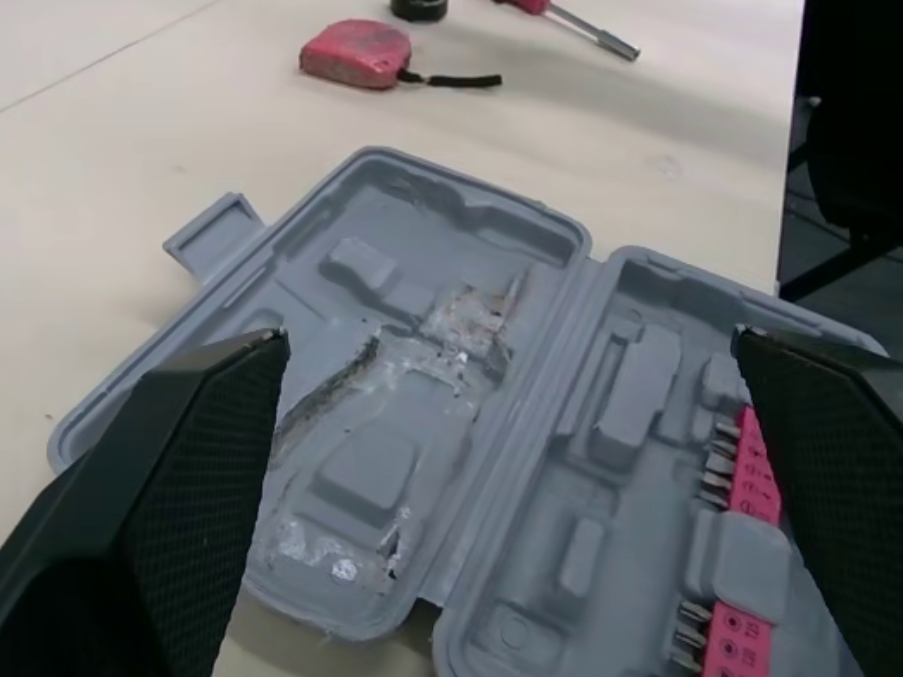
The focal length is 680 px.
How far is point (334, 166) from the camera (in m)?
0.350
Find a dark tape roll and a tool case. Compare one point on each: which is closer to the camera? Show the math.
Dark tape roll: at (418, 4), depth ~ 48.3 cm
Tool case: at (522, 446), depth ~ 22.5 cm
Depths: 22.5 < 48.3
Closer to the camera: tool case
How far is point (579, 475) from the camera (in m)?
0.227
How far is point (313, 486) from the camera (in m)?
0.215
